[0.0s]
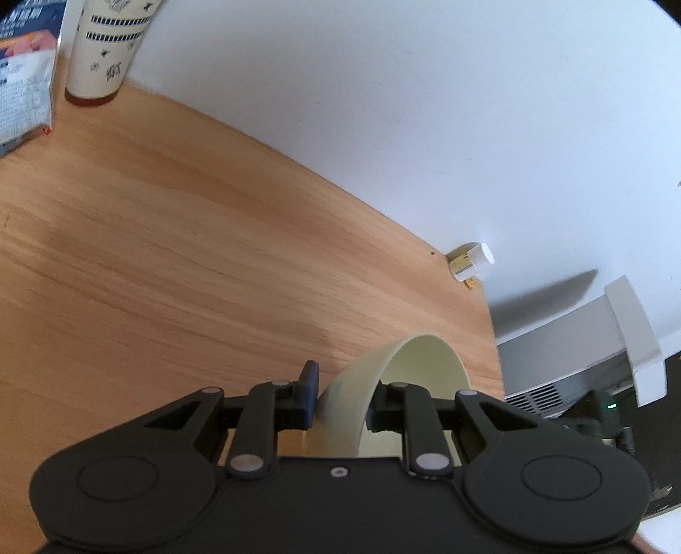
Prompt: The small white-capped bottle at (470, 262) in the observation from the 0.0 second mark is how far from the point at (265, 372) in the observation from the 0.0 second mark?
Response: Looks like 37.0 cm.

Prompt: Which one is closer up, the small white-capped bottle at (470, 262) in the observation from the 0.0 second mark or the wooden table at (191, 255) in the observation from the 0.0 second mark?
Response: The wooden table, by the look of it.

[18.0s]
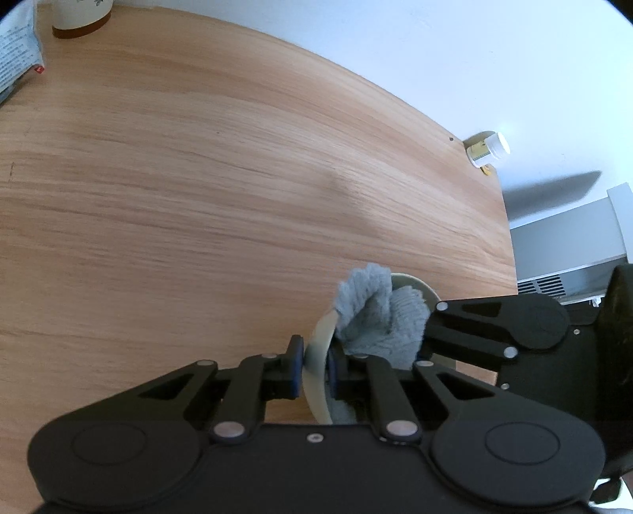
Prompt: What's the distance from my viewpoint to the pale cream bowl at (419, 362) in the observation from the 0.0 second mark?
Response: About 17.7 cm.

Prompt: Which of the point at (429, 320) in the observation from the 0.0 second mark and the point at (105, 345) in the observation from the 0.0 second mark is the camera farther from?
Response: The point at (429, 320) in the observation from the 0.0 second mark lies farther out.

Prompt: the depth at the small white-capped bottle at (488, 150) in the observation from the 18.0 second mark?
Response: It's roughly 37.8 cm from the lens.

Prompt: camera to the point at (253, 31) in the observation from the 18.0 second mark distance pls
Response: The depth is 23.7 cm.

